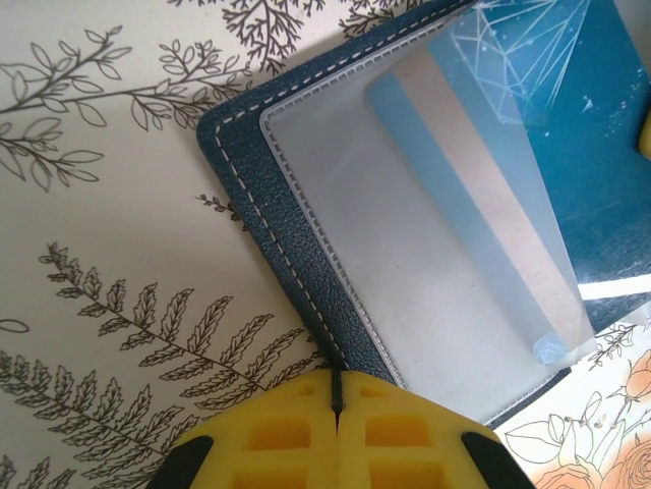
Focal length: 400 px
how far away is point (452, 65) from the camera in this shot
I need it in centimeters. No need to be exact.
Estimated at 8 centimeters.
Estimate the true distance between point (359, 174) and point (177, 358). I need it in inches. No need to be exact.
It's about 2 inches.
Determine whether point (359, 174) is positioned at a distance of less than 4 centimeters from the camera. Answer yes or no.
No.
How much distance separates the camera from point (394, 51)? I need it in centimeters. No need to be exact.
The depth is 8 centimeters.
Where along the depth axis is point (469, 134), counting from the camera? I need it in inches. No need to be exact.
Depth: 3 inches.
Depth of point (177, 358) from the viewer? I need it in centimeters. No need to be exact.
Its depth is about 8 centimeters.
